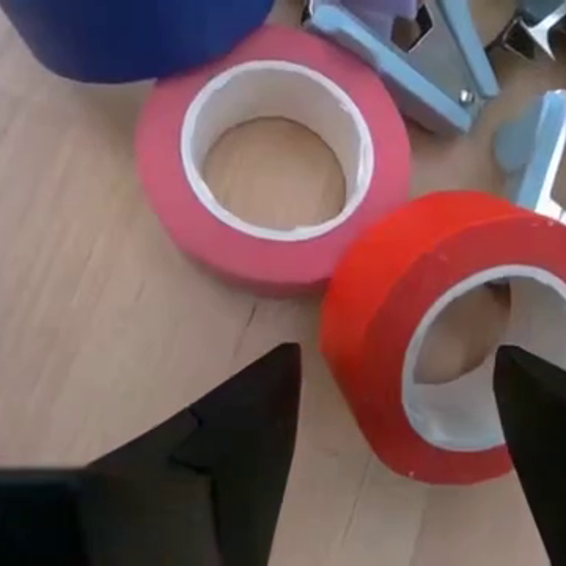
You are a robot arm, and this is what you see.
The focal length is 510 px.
> please estimate depth for the red tape roll at column 290, row 77
Options: 8.3 cm | 12.0 cm | 5.7 cm | 17.3 cm
12.0 cm
> how wide would u say the red tape roll at column 290, row 77 is
Options: 5.9 cm | 22.7 cm | 11.5 cm
5.9 cm
> If I'm looking through this camera, how far away is the blue tape roll at column 98, row 40?
Options: 32.7 cm | 18.2 cm | 10.1 cm | 58.8 cm
10.1 cm
> Length of the straight line joining the blue tape roll at column 98, row 40 and the red tape roll at column 290, row 77?
Options: 2.2 cm | 7.5 cm | 4.0 cm | 13.8 cm
4.0 cm
